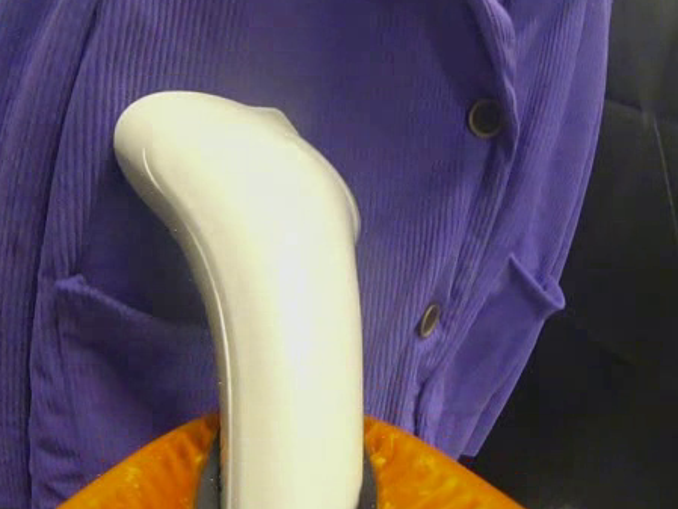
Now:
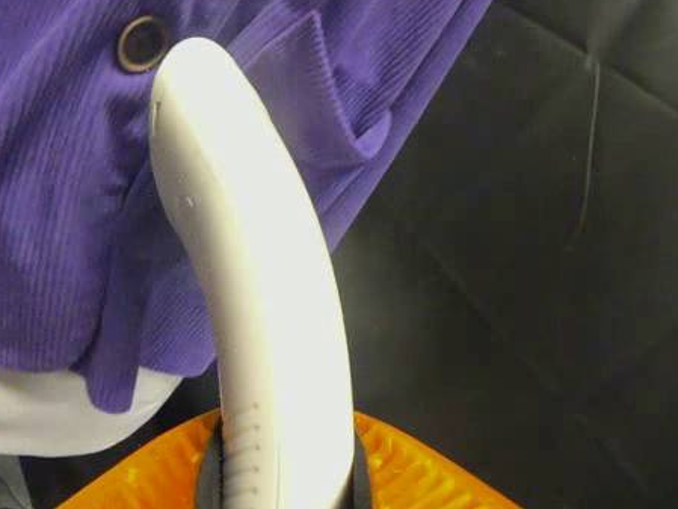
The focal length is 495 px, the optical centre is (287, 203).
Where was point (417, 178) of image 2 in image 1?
hidden
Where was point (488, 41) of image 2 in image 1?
hidden
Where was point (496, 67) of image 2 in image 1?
hidden
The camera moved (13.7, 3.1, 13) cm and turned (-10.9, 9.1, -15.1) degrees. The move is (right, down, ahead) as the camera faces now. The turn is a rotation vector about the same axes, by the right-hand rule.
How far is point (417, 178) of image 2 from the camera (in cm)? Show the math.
In image 1: hidden, so can't triangulate
Depth by eye ≈ 64.4 cm
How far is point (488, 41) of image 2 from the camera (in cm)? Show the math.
In image 1: hidden, so can't triangulate
Depth by eye ≈ 62.0 cm
